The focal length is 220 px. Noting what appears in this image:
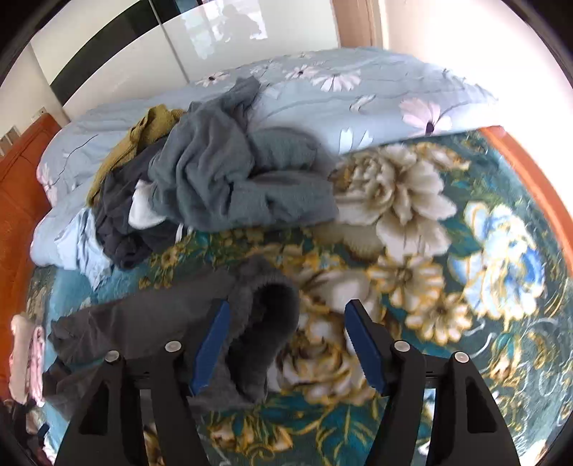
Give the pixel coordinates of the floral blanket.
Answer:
(466, 272)

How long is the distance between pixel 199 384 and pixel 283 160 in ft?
0.936

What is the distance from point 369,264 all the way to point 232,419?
0.251 metres

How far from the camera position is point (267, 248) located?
0.987 ft

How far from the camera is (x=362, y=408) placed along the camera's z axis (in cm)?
17.5

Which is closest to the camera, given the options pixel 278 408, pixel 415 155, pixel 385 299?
pixel 278 408

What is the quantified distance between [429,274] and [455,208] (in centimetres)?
12.4

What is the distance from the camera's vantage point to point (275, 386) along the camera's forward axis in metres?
0.208

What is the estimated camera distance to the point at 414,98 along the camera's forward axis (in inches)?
12.68

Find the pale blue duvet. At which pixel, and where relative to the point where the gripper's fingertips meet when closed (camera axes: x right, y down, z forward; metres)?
(358,93), offset (0.143, -0.345, 0.221)

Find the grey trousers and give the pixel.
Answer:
[258,323]

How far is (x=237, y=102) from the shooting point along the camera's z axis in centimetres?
36.4

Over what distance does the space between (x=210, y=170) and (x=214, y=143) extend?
0.143 feet

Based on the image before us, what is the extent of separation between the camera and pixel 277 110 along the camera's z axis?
0.363 metres

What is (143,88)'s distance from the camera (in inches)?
34.62

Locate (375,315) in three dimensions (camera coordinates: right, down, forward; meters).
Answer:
(0.099, 0.076, 0.225)

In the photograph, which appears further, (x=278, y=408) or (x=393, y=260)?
(x=393, y=260)

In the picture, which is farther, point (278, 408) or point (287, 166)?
point (287, 166)

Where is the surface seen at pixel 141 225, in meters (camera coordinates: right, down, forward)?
(-0.239, -0.035, 0.305)

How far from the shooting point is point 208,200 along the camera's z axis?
0.914ft
